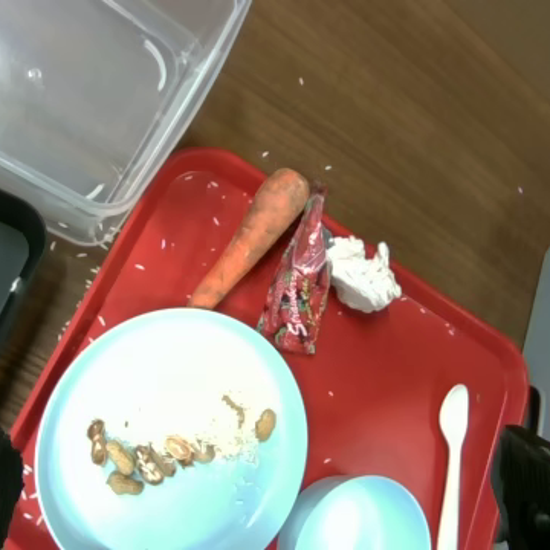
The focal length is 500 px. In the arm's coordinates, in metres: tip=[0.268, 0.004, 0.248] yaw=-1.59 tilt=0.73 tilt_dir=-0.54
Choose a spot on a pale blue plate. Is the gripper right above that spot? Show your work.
Pale blue plate: pixel (219, 506)
Where the gripper would land: (97, 383)
Error right in the picture ≈ 0.088 m
Error up in the picture ≈ -0.086 m
Picture right, in the arm's axes = (cos(yaw), sin(yaw)) = (cos(-1.59), sin(-1.59)) = (-0.019, -1.000)
Picture up, in the arm's axes = (-sin(yaw), cos(yaw)) = (1.000, -0.019)
Move = error right × picture right + error up × picture up = 0.088 × (-0.019, -1.000) + (-0.086) × (1.000, -0.019) = (-0.088, -0.086) m
Goal = tip + move = (0.268, 0.004) + (-0.088, -0.086) = (0.180, -0.082) m
Length of the move = √((-0.088)² + (-0.086)²) = 0.123 m
Lined up (within 0.02 m)? 0.123 ≥ 0.02, so no
